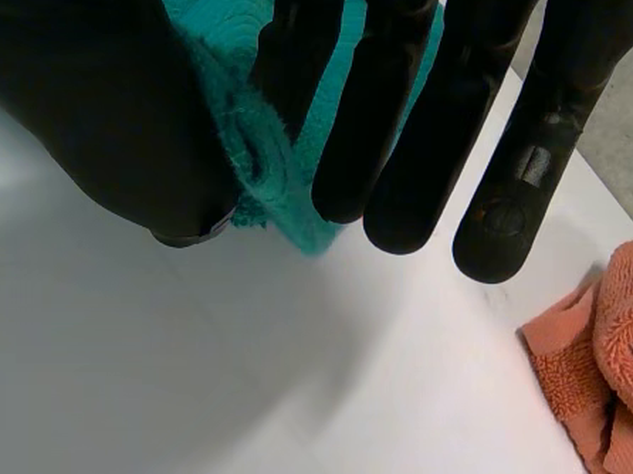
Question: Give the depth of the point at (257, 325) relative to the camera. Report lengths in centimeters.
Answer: Around 16.6cm.

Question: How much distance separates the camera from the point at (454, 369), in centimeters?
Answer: Approximately 21.6cm.

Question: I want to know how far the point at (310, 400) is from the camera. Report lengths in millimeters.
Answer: Looks like 161mm.

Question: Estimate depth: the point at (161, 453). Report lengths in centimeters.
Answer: Depth: 12.5cm.

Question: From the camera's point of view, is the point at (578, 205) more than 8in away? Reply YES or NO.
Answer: YES

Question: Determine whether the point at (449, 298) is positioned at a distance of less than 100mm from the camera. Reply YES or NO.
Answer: NO

